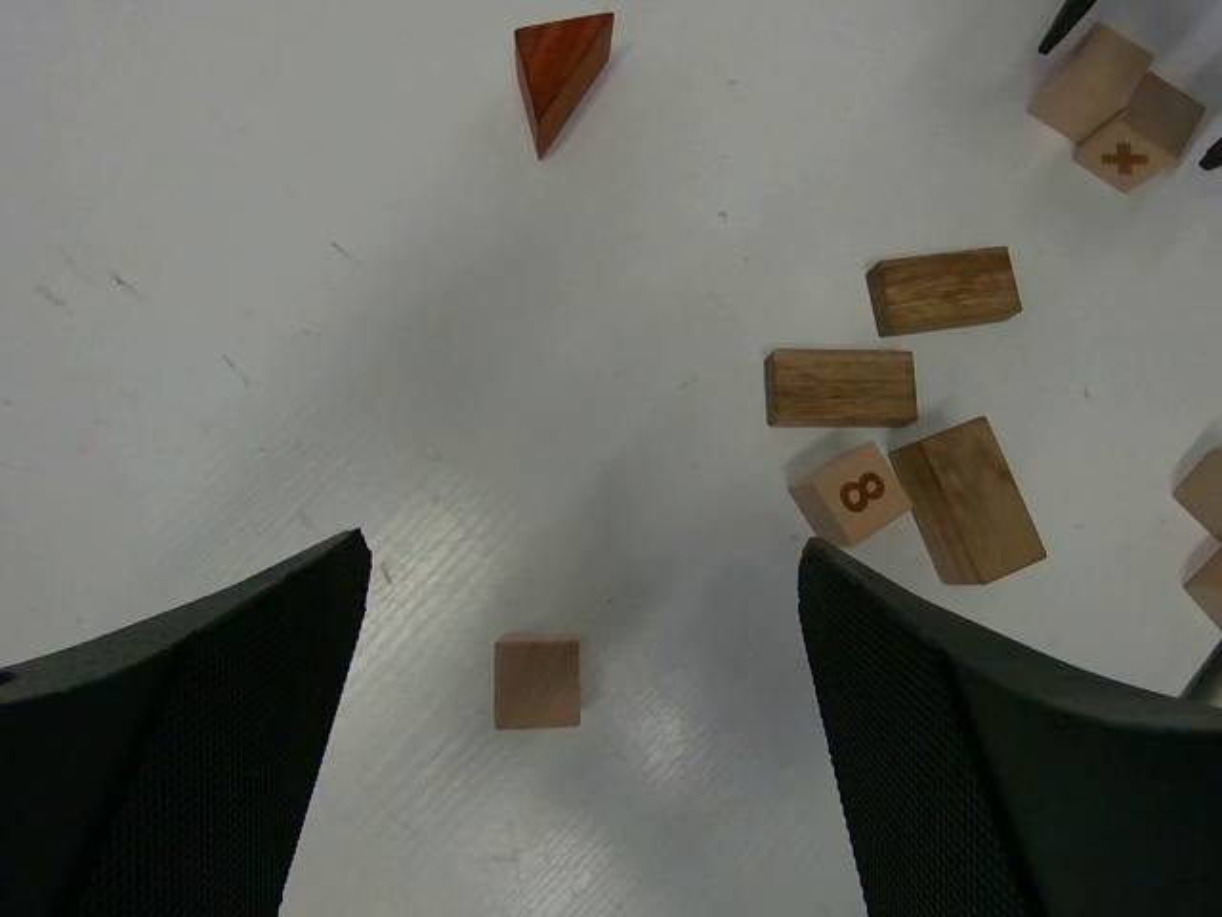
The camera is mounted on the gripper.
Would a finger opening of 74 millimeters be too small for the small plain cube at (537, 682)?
no

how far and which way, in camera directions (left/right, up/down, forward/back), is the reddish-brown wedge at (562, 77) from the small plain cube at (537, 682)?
right 6 millimeters, up 232 millimeters, forward 35 millimeters

